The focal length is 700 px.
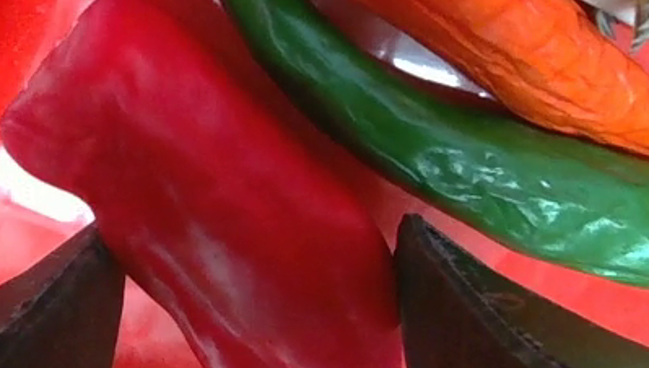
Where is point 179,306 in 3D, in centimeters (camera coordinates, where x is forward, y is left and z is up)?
(12.9, 2.7, -2.3)

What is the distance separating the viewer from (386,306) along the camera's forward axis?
5.22 inches

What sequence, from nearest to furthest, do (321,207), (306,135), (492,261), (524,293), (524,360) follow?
(524,360), (524,293), (321,207), (306,135), (492,261)

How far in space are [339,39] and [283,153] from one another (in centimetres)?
2.8

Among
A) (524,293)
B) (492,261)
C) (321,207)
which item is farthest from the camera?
(492,261)

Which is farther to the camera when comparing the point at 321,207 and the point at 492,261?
the point at 492,261

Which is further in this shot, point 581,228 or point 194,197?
point 581,228

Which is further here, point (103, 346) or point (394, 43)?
point (394, 43)

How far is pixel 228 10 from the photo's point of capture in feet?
0.45

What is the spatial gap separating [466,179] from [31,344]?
0.282ft

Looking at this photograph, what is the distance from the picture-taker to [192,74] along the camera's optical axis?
0.12 meters

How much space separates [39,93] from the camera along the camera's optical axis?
0.384 ft

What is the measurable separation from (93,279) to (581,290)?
0.12m

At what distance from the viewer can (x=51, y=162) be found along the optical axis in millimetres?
120

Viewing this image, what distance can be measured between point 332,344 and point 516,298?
0.126 ft

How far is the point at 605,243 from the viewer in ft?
0.47

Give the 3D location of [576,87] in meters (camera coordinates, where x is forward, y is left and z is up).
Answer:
(0.133, -0.046, 0.018)

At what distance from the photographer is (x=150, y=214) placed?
0.12m

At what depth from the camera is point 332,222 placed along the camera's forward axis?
0.13m

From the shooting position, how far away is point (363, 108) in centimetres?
13.7

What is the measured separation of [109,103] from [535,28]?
7.5cm

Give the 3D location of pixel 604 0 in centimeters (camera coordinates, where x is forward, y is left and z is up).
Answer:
(12.8, -5.0, 3.3)

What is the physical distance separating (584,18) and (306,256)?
0.07 meters
